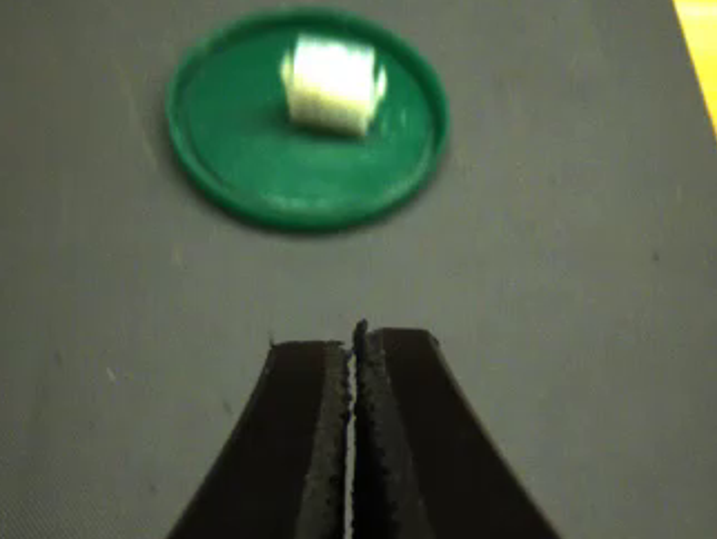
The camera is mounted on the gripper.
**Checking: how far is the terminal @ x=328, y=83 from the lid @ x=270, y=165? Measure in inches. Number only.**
1.2

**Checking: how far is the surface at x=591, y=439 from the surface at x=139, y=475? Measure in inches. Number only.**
4.7

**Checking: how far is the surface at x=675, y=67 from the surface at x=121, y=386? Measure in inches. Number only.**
8.6

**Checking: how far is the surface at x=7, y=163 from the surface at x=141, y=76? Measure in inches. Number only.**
2.1

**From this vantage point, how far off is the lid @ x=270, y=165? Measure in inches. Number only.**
15.7

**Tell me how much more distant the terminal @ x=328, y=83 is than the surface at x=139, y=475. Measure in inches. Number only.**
2.3

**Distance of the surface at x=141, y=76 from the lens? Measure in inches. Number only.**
16.7

